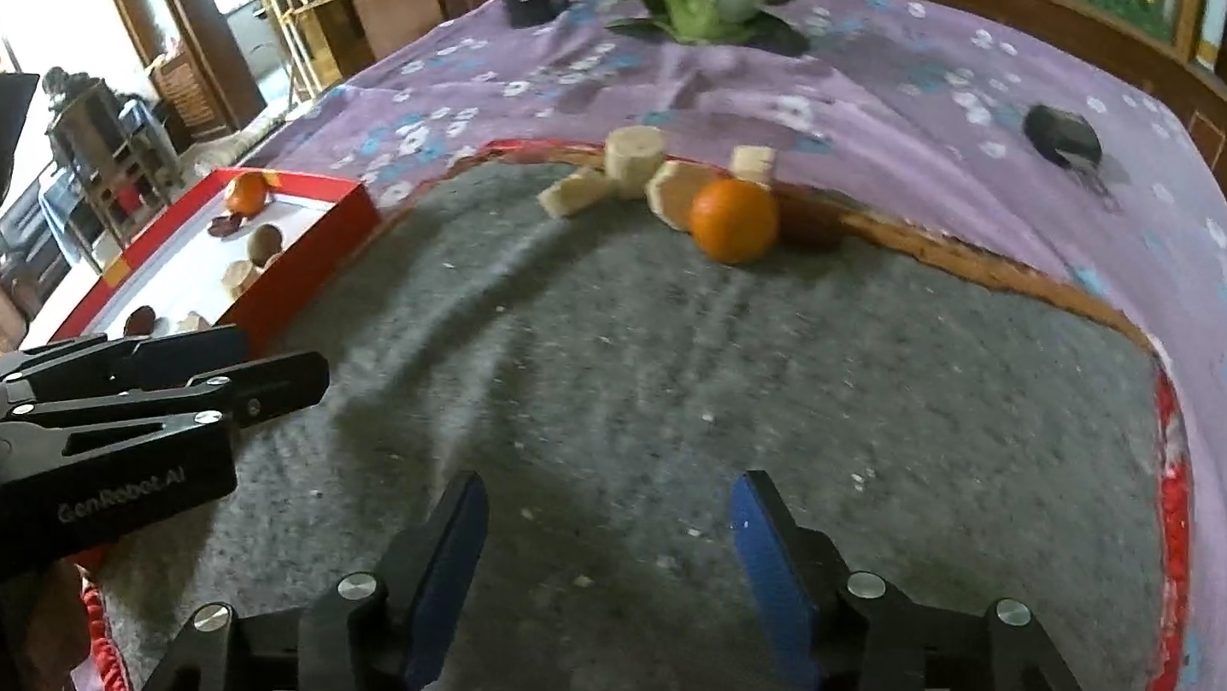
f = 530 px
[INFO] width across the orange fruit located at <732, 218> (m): 0.034
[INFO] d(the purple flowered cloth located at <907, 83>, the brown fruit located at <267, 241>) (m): 0.439
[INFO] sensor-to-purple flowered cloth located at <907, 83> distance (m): 0.302
